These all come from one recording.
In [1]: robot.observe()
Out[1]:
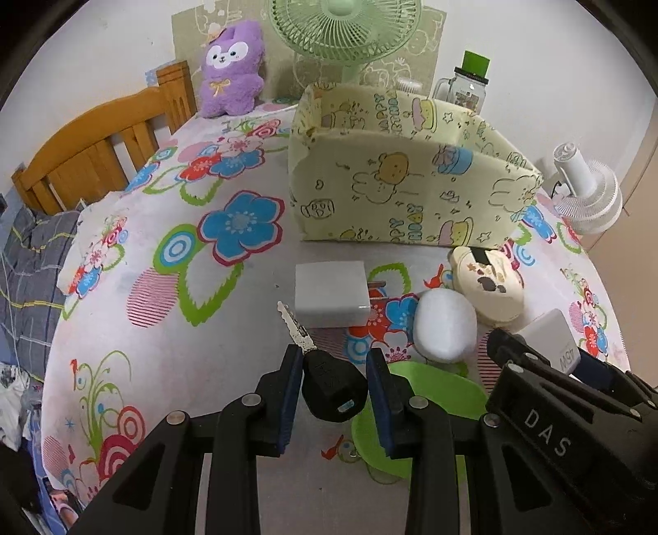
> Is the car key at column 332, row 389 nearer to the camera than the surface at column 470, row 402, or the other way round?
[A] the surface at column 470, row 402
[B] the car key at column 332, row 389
[B] the car key at column 332, row 389
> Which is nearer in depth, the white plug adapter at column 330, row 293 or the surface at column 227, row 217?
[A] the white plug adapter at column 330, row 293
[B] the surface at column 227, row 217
[A] the white plug adapter at column 330, row 293
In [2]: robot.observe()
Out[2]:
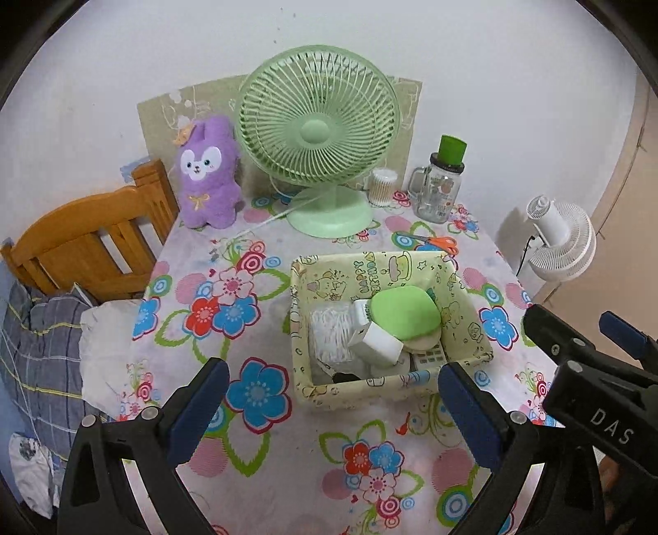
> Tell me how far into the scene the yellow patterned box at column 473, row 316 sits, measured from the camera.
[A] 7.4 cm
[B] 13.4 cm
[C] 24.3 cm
[C] 24.3 cm
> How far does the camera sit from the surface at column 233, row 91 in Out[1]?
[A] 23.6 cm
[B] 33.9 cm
[B] 33.9 cm
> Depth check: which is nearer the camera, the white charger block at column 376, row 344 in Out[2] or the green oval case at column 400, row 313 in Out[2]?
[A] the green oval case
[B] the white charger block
[B] the white charger block
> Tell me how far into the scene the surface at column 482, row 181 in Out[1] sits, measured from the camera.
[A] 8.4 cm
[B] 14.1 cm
[B] 14.1 cm
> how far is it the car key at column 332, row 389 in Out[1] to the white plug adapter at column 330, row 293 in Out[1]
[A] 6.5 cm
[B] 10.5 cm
[A] 6.5 cm
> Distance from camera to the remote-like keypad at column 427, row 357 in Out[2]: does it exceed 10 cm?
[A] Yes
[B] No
[A] Yes
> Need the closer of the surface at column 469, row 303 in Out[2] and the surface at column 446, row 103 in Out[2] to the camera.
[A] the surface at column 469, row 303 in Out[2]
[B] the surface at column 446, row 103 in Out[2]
[A] the surface at column 469, row 303 in Out[2]
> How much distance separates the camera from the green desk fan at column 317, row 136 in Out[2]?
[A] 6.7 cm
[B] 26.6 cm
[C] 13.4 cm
[B] 26.6 cm
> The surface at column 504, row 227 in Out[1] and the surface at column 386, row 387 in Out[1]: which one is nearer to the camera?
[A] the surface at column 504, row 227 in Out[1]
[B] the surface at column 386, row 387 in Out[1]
[B] the surface at column 386, row 387 in Out[1]
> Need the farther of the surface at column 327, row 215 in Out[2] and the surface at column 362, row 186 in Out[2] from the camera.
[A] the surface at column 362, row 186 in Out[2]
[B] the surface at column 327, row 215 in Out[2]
[A] the surface at column 362, row 186 in Out[2]
